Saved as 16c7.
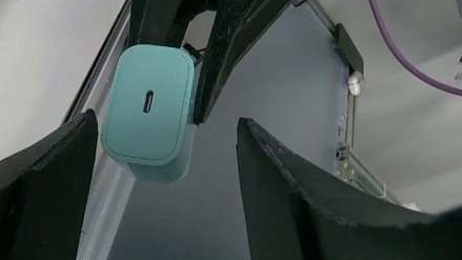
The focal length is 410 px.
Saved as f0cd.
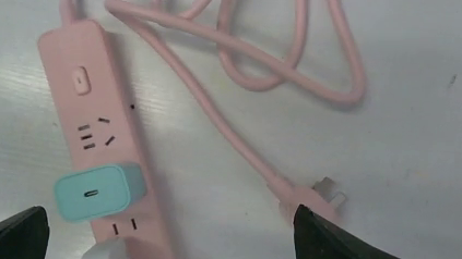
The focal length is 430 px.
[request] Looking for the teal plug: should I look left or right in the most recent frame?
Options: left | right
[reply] left
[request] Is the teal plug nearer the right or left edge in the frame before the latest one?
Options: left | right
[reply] left
